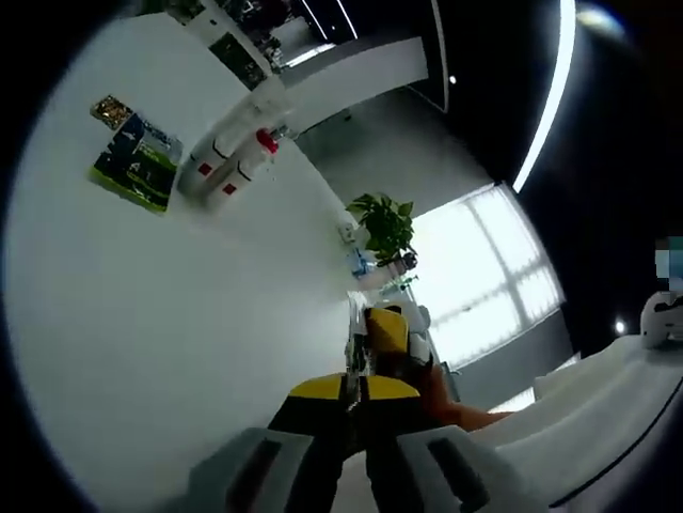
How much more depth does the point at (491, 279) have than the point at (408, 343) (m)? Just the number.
2.008

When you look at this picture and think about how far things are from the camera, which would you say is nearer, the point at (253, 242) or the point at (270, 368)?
point at (270, 368)

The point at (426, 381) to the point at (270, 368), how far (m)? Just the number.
0.194

